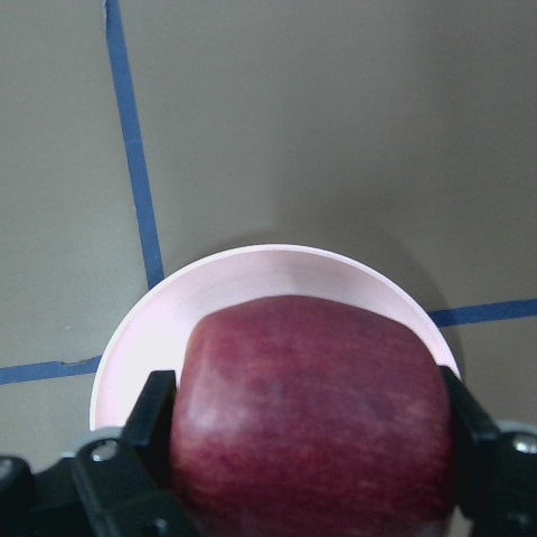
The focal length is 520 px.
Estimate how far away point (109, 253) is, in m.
0.296
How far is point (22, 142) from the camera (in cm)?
28.9
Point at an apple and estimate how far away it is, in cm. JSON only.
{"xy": [312, 414], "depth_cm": 11.1}
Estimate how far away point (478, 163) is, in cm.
28.0
